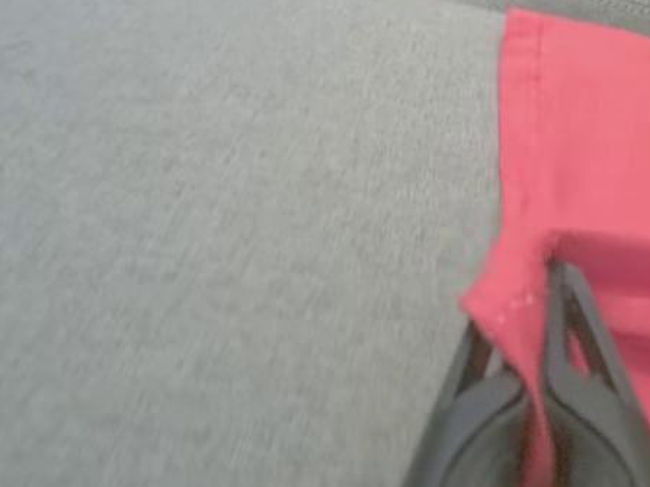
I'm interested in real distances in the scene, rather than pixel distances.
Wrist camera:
**Measure the spot at [559, 178] to the spot at [585, 436], straight line.**
0.161 m.

**Estimate how far from the lens the spot at [157, 2] is.**
0.337 m.

**The spot at [585, 436] and the spot at [559, 178]: which of them is farther from the lens?**
The spot at [559, 178].

**Need to know how much deeper the spot at [60, 287] is than the spot at [253, 465].**
0.039 m.

**is the camera less than 0.2 m away from the spot at [213, 3]**
No.

**Roughly how far is the spot at [157, 2] from the spot at [60, 287] in the actual scene?**
0.175 m.

**Estimate the distance from the camera to the spot at [266, 311].**
0.198 m.

